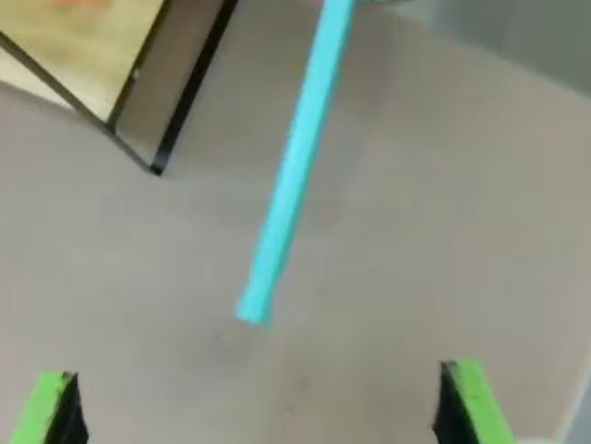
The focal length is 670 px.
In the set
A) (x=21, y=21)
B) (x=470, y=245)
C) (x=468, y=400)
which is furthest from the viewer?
(x=470, y=245)

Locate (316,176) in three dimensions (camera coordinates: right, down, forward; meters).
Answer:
(0.017, -0.036, 0.538)

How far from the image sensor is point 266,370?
52.7cm

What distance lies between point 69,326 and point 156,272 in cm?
9.0

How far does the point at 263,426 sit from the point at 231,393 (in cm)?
3.7

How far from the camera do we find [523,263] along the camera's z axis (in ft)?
1.70

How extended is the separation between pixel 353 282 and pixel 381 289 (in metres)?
0.02

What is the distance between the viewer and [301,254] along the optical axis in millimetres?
533

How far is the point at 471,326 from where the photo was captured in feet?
1.70

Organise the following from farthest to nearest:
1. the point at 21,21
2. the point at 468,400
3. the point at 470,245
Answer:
1. the point at 470,245
2. the point at 21,21
3. the point at 468,400

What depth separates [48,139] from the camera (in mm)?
560

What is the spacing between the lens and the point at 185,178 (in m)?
0.55

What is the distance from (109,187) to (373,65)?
0.798 feet

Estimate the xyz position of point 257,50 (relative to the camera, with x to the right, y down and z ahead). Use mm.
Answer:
(-30, -143, 554)

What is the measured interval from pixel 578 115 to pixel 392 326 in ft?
0.76

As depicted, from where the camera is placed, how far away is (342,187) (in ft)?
1.76

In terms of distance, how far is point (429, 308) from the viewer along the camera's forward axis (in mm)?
521

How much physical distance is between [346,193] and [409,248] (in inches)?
2.61

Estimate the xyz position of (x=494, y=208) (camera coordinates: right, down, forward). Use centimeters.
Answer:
(15.9, -1.0, 52.4)

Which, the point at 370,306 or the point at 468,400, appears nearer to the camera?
the point at 468,400

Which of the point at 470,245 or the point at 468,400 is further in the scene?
the point at 470,245

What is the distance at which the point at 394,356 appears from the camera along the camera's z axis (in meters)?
0.52
